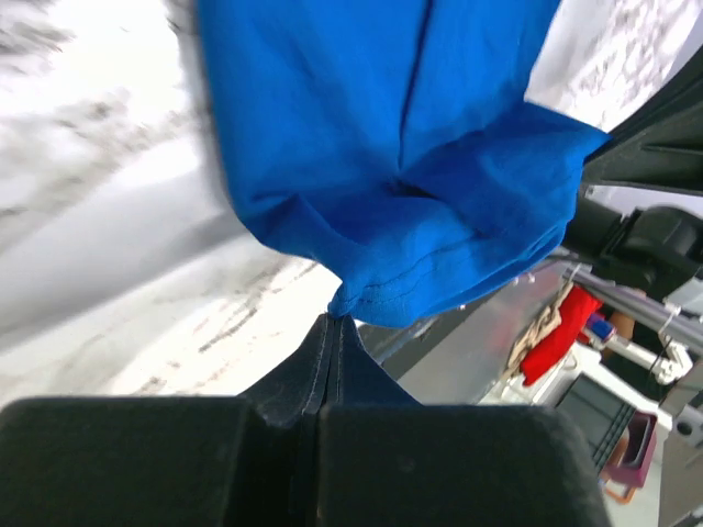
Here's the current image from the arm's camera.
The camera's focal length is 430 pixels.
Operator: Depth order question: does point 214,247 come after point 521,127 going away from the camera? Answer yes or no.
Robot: no
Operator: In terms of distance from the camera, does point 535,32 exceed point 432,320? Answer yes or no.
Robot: no
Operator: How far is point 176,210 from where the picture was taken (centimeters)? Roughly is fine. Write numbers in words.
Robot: fourteen centimetres
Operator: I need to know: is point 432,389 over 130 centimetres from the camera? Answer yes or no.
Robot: no
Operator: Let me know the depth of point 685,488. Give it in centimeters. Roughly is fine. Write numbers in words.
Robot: seventy-one centimetres
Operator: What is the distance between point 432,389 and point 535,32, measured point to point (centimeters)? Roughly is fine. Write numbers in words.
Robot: forty-one centimetres
